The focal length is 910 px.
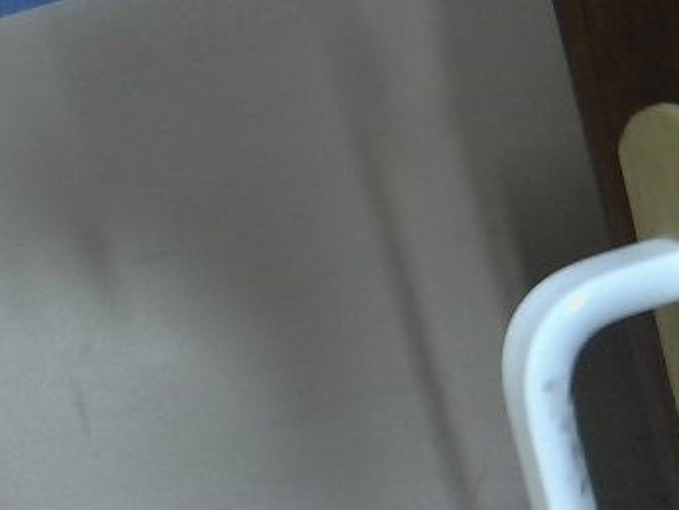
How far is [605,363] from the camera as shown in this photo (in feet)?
1.000

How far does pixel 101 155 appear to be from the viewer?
26.9cm

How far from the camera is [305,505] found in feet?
0.958

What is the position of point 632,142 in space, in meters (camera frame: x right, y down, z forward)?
(0.057, -0.022, 0.181)

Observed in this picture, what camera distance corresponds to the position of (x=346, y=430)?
0.292m

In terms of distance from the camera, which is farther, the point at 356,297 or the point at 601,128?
the point at 356,297

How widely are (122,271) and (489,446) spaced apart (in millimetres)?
131

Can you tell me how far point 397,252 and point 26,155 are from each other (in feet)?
0.385

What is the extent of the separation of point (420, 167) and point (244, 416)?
0.096 metres

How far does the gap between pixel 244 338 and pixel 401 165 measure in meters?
0.073

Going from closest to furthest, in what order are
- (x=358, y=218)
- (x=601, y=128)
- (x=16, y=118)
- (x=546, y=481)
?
(x=546, y=481), (x=601, y=128), (x=16, y=118), (x=358, y=218)

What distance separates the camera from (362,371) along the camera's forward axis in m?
0.291

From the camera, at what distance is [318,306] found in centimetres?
28.6

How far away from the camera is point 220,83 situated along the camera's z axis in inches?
10.76

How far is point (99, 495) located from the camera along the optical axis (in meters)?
0.280

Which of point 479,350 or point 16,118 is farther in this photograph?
point 479,350

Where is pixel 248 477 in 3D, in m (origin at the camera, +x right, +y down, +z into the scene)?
(-0.029, 0.071, 0.288)

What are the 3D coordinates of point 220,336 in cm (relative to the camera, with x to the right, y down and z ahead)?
(-3.7, 2.5, 28.1)

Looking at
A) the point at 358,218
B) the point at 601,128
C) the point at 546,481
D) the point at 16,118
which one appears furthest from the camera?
the point at 358,218

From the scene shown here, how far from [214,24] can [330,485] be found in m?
0.149

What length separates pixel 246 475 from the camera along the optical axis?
11.32 inches

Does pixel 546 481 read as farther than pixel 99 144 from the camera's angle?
No

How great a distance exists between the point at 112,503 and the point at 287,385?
0.066 m
